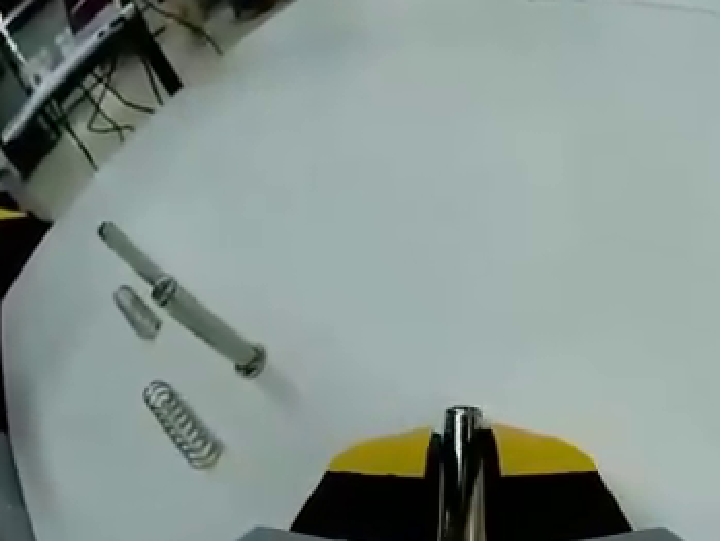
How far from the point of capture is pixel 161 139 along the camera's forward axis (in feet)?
1.52

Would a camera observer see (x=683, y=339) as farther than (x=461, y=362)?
No

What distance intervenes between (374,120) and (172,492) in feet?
0.80

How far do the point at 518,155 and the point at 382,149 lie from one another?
83 millimetres

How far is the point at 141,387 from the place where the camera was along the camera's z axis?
8.57 inches

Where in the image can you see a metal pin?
[461,506]

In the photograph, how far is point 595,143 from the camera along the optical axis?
0.18 metres

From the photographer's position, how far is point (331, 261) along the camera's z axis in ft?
0.68

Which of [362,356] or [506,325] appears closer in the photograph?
[506,325]

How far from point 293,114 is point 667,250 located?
0.941ft

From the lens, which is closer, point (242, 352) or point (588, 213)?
point (588, 213)

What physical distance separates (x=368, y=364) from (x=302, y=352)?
33 mm

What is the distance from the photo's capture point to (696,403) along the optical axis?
0.10 m

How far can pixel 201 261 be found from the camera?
261mm

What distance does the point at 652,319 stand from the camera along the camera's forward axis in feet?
0.40

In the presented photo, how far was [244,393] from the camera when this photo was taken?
183mm

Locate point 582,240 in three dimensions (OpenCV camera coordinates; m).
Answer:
(0.086, -0.011, 0.153)

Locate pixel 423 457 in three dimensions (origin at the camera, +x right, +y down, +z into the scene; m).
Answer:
(0.013, 0.043, 0.094)
